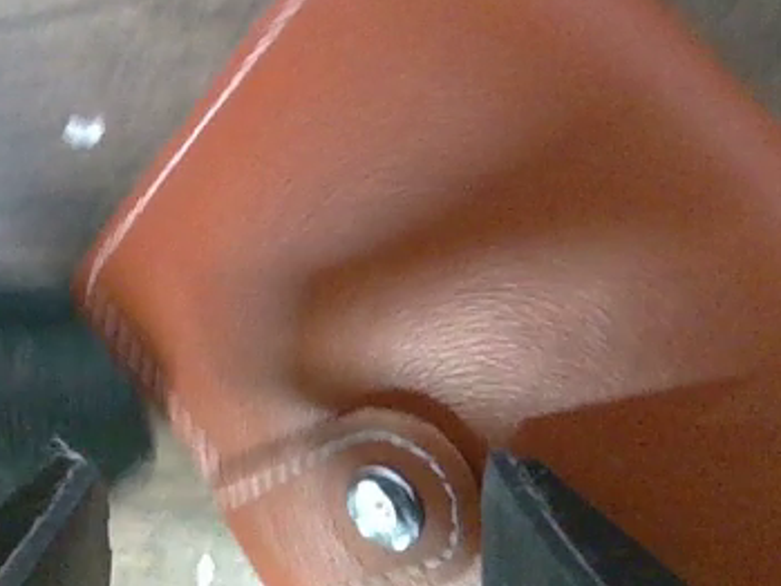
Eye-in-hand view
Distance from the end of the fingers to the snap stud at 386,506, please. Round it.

Something like 2cm.

